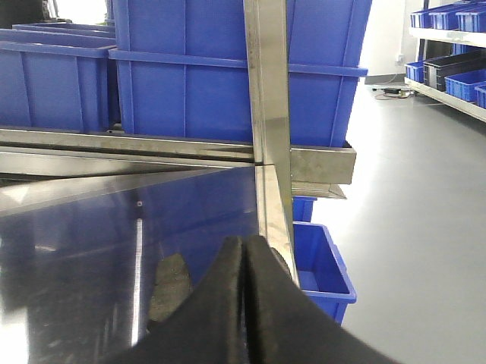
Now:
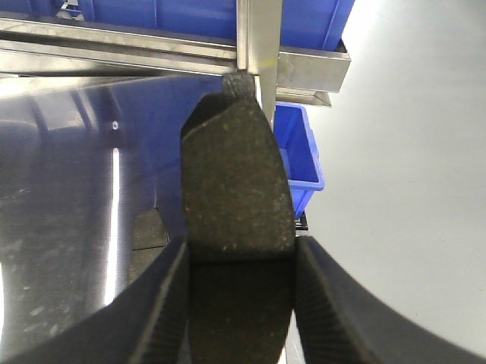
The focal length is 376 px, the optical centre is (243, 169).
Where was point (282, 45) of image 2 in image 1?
[292, 143]
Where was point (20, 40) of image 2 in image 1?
[71, 150]
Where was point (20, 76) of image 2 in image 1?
[66, 178]
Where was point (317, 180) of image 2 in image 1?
[347, 292]
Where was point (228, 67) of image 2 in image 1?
[247, 163]
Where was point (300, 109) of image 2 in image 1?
[321, 227]
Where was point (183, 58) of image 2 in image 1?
[207, 158]
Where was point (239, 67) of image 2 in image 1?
[256, 160]
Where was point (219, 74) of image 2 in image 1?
[239, 167]
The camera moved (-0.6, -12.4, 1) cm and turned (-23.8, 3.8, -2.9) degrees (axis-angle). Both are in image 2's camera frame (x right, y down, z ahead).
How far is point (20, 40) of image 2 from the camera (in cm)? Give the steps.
Match in image 1: (71, 150)
Lens distortion: small
Corrected for the turn = (71, 150) rotated by (23.8, -3.8, 2.9) degrees = (21, -36)
Shift in y = -36 − 40 = -76 px
Pixels from centre = -36 − 169 = -205 px
Depth = (focal length × move down − pixels from centre × move ahead) / shift = (376 × (-12.4) − (-205) × 1) / (-76) = (-4662.4 − (-205)) / (-76) = -4457.4 / (-76) = 58.6 cm
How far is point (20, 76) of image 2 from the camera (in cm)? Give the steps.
Match in image 1: (66, 178)
Lens distortion: small
Corrected for the turn = (66, 178) rotated by (23.8, -3.8, 2.9) degrees = (21, 0)
Shift in y = 0 − 76 = -76 px
Pixels from centre = 0 − 169 = -169 px
Depth = (focal length × move down − pixels from centre × move ahead) / shift = (376 × (-12.4) − (-169) × 1) / (-76) = (-4662.4 − (-169)) / (-76) = -4493.4 / (-76) = 59.1 cm
